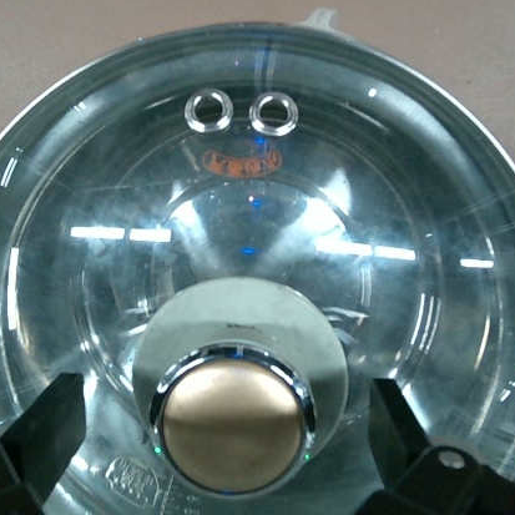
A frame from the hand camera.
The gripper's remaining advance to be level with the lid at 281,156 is 0.6 in.
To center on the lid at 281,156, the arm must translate right.
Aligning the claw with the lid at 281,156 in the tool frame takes 0.7 in right and 3.3 in up.
